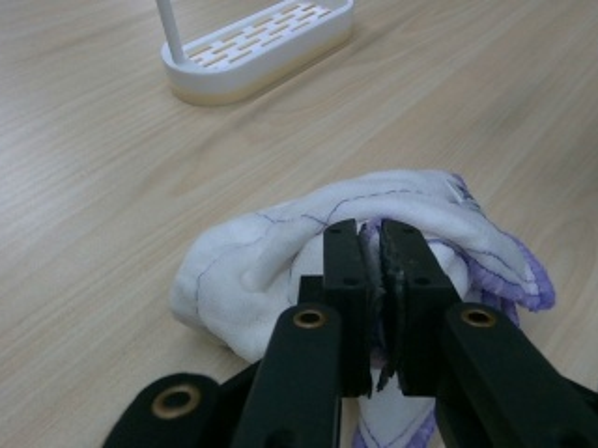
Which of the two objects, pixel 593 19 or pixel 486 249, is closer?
pixel 486 249

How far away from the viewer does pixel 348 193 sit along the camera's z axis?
130mm

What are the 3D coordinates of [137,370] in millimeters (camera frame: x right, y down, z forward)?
(-64, 59, 169)

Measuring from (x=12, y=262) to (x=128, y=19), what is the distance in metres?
0.25

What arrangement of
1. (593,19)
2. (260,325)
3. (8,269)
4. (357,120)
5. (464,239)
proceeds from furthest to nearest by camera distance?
(593,19) > (357,120) > (8,269) > (260,325) > (464,239)

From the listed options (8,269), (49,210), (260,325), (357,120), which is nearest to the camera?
(260,325)

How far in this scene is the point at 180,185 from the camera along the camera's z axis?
23.4 cm

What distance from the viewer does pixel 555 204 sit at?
8.41 inches

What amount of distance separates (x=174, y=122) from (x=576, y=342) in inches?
10.05

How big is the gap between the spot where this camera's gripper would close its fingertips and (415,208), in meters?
0.02

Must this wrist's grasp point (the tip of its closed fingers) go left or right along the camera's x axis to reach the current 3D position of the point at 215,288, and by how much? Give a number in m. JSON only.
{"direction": "left", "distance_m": 0.048}

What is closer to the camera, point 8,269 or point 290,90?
point 8,269

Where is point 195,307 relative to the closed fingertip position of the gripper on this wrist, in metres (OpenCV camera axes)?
(-0.057, 0.022, 0.036)

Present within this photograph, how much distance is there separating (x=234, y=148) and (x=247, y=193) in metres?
0.04

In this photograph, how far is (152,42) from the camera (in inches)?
13.29

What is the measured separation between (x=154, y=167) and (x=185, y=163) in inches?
0.71

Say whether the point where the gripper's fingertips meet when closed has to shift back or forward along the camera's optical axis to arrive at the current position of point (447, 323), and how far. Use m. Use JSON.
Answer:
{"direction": "back", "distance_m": 0.047}

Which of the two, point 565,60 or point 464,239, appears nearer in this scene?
point 464,239

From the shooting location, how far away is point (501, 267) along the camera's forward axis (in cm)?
12.2

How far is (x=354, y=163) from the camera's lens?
240 millimetres

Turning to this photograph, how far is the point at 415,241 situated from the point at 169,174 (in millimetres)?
183

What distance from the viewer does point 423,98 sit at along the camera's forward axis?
0.28 metres

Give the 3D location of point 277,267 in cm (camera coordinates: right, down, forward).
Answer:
(-0.7, 1.5, 13.7)

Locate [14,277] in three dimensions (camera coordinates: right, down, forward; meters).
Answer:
(-0.132, 0.025, 0.200)

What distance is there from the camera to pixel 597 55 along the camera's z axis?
311 mm

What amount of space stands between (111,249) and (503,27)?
35.7 cm

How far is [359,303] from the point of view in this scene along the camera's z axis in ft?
0.25
